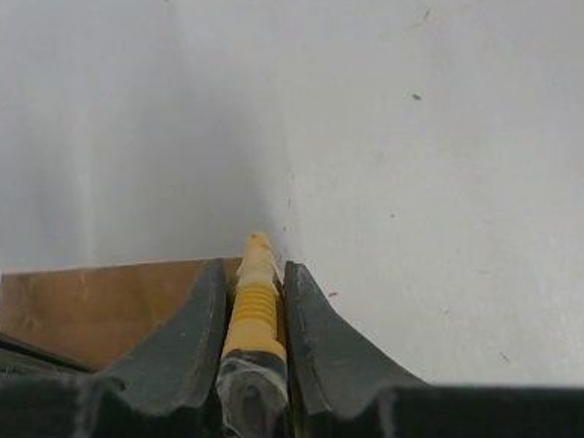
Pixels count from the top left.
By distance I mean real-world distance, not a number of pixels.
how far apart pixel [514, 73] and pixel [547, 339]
Straight line: 5.3 inches.
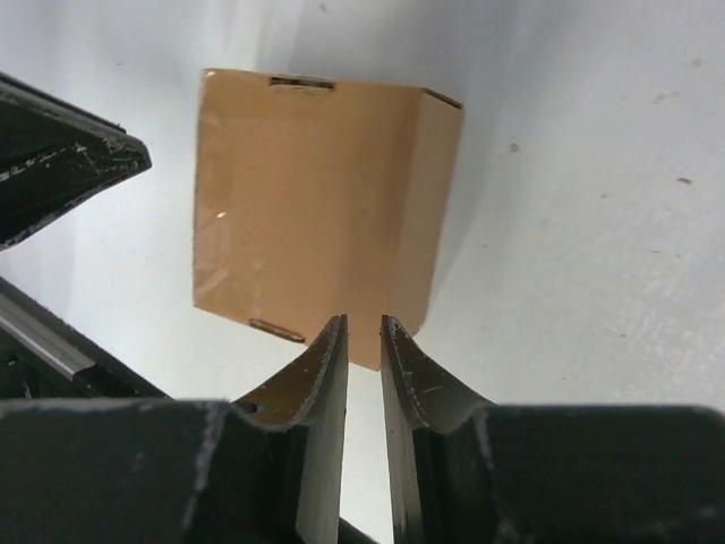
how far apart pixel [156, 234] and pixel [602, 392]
Straight line: 11.2 inches.
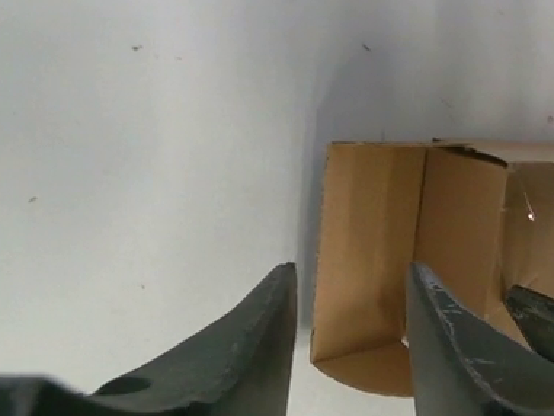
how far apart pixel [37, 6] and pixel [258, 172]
Straight line: 4.1 inches.
